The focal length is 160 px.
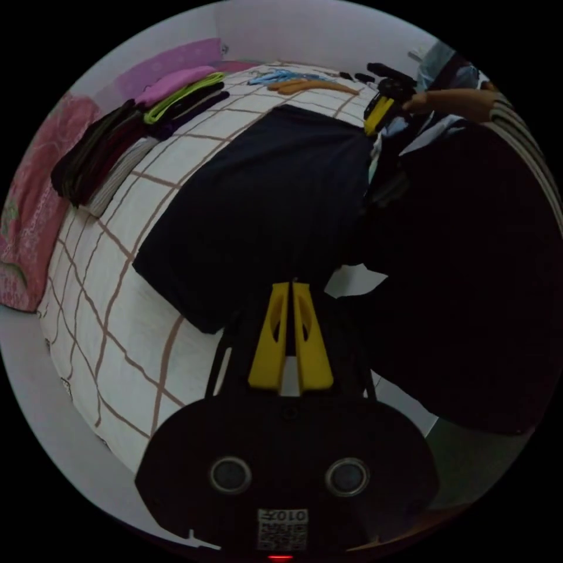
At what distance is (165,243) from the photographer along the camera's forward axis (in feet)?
0.766

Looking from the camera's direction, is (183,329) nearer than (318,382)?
No

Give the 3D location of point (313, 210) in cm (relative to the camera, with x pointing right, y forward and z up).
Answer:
(4.7, 26.1, 12.9)

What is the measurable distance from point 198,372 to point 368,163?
58.7cm

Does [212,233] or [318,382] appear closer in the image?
[318,382]

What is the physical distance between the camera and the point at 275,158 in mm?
275

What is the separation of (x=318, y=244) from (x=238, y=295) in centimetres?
15.0

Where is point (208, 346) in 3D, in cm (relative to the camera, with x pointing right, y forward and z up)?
(-12.0, 23.2, -9.3)

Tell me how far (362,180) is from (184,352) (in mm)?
498

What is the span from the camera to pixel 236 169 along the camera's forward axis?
26.9 centimetres

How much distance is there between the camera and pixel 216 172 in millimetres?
266

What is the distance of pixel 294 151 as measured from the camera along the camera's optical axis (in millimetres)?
277

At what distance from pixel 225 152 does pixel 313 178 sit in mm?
208

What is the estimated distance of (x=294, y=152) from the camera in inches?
10.91

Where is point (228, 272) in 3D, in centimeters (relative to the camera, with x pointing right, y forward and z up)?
(-8.5, 23.7, 2.2)

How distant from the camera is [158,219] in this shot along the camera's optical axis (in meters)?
0.259

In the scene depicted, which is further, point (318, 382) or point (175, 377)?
point (175, 377)

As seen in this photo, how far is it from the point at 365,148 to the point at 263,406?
0.523m

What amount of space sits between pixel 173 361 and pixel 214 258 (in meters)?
0.187

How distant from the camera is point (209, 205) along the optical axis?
0.252 m

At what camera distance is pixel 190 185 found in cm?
25.7
